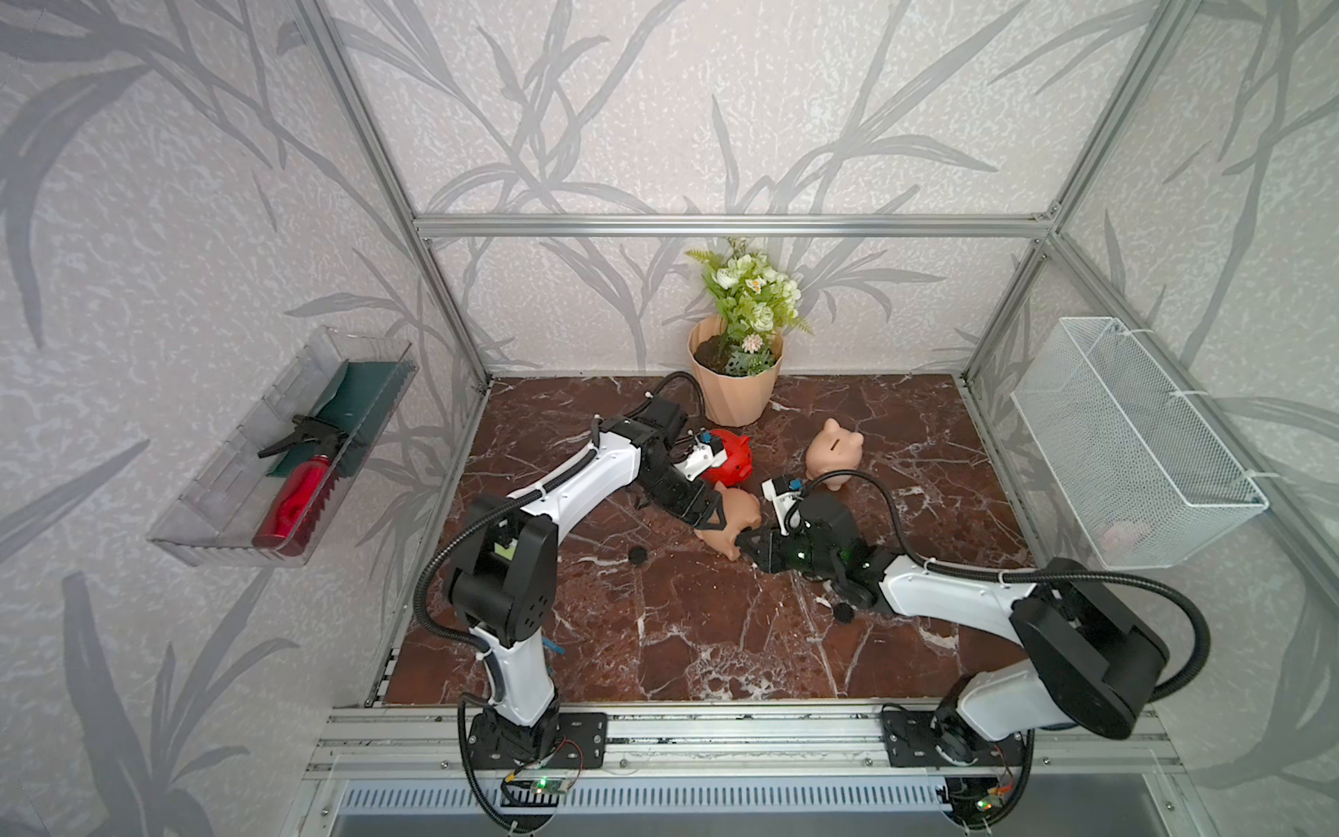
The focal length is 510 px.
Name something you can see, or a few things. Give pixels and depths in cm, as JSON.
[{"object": "green white artificial plant", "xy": [754, 316], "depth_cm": 94.0}, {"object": "beige flower pot", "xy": [737, 376], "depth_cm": 98.0}, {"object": "green cloth in tray", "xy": [358, 396], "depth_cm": 76.3}, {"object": "red spray bottle", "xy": [309, 498], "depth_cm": 57.9}]
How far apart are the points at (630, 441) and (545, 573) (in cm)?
20.4
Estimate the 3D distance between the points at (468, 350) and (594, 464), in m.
0.742
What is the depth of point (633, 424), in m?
0.686
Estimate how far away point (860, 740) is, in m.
0.764
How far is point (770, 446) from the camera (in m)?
1.102
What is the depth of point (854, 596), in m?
0.654
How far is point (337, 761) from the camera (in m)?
0.737
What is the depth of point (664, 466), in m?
0.764
